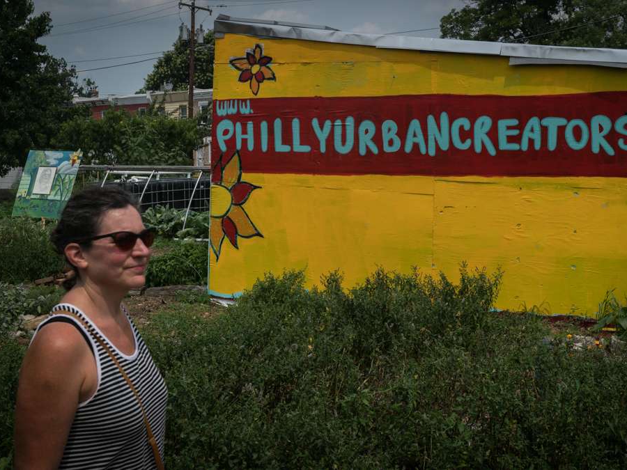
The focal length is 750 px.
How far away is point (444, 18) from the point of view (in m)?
41.1

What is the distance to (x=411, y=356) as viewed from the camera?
17.3ft

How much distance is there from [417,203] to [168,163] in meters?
22.3

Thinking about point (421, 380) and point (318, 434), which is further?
point (421, 380)

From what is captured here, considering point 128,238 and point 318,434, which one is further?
point 318,434

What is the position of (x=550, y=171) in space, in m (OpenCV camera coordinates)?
(2.51, -0.67, 7.84)

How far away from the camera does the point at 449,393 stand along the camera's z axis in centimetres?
427

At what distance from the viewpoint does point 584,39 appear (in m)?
36.2

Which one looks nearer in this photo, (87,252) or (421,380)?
(87,252)

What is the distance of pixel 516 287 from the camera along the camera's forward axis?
26.3 ft

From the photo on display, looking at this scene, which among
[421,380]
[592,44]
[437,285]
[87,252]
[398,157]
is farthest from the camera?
[592,44]

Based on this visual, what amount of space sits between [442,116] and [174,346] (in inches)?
180

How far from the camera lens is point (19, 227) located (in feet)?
42.8

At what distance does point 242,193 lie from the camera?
29.8 ft

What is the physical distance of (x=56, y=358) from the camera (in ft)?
7.04

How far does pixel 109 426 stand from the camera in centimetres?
230

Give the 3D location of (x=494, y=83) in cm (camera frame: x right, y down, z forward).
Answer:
(194, -163, 794)

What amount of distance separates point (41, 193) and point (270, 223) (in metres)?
9.71

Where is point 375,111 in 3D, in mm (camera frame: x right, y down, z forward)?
(697, -1400, 8430)

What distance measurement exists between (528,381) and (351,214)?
4608 mm

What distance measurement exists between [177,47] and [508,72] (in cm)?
5600

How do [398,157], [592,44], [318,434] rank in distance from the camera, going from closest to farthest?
[318,434], [398,157], [592,44]

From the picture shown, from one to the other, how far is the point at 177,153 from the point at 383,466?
2844cm
